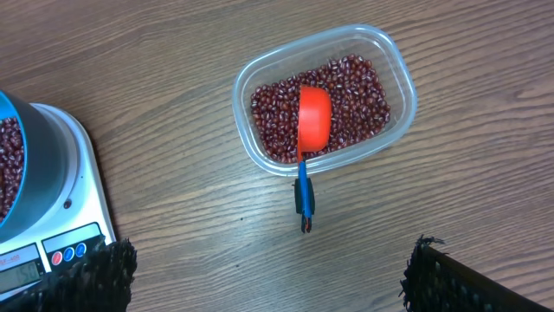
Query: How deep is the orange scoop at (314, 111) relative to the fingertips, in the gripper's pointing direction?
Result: 6.8 inches.
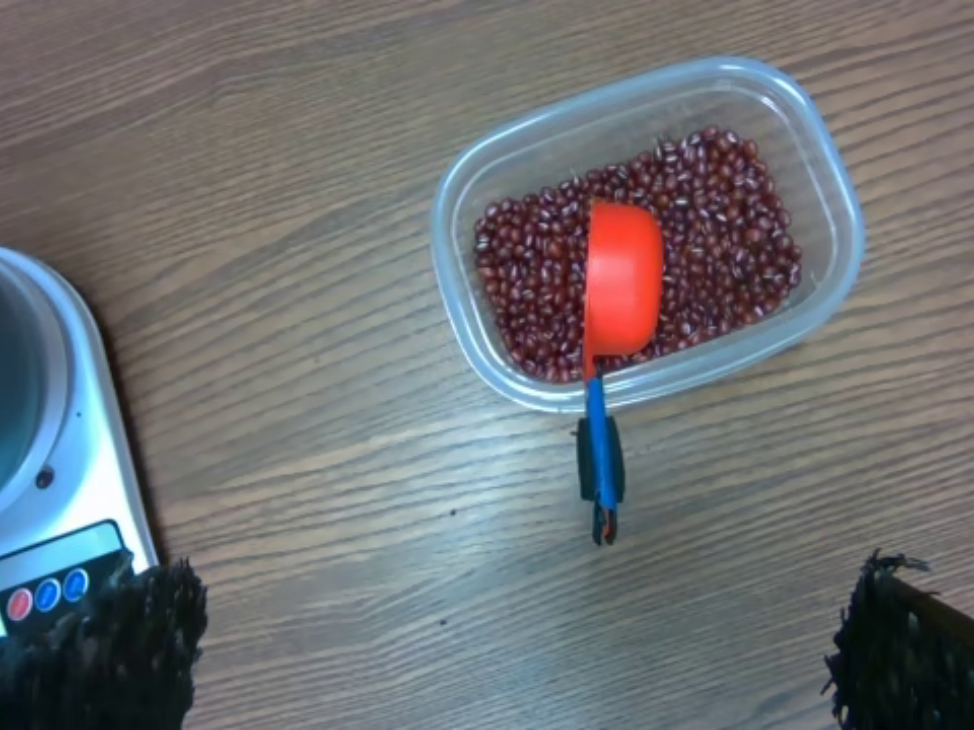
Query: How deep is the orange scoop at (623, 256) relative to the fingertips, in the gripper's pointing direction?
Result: 6.8 inches.
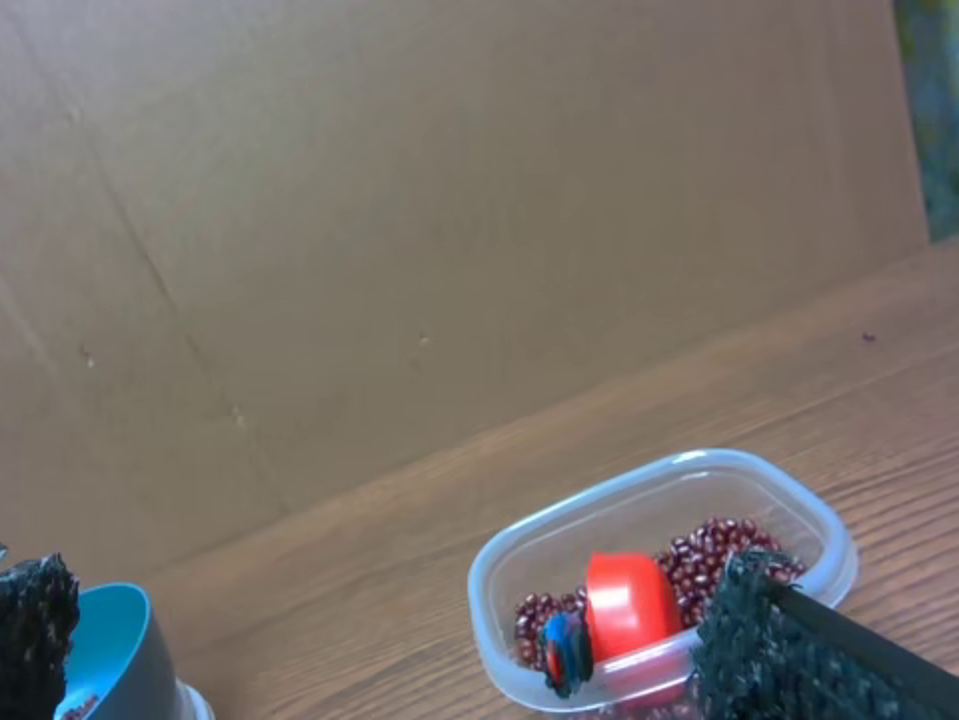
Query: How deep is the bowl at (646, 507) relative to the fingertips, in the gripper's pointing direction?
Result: 8.2 inches.
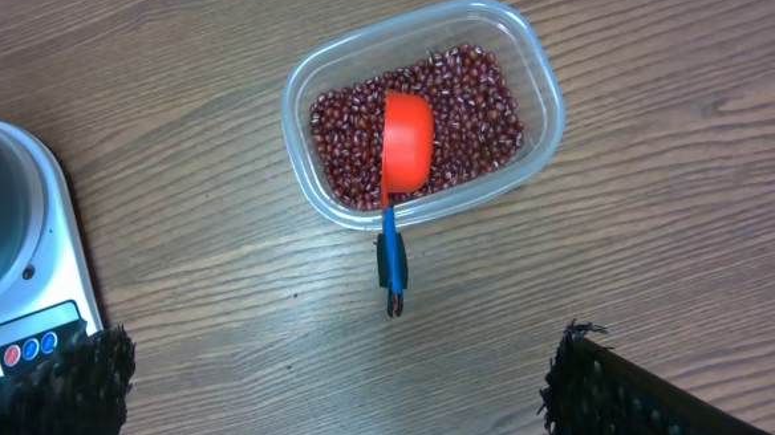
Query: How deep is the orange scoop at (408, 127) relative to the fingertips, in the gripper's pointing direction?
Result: 6.8 inches.
